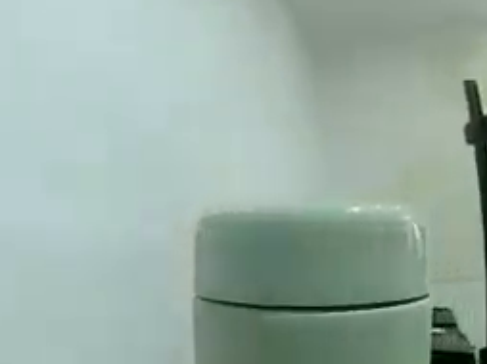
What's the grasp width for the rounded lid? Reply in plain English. I'd say 1.8 cm.
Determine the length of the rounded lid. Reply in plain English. Looks like 4.8 cm.
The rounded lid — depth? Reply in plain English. 7.4 cm or so.
